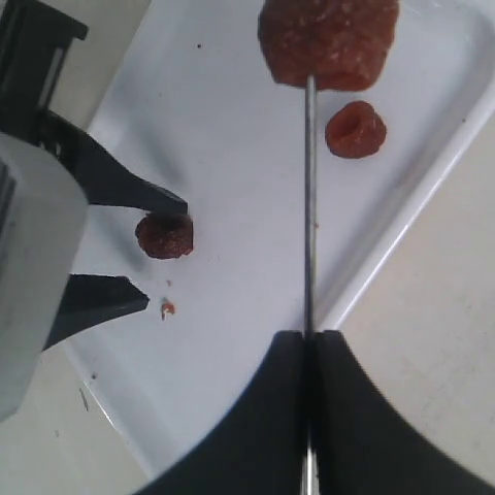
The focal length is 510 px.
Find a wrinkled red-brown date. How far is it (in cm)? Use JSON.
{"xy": [333, 40], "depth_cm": 9.8}
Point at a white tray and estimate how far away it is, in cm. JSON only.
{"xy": [198, 119], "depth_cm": 25.5}
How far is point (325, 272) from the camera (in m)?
0.212
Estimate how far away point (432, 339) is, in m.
0.191
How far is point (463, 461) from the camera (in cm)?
18.2
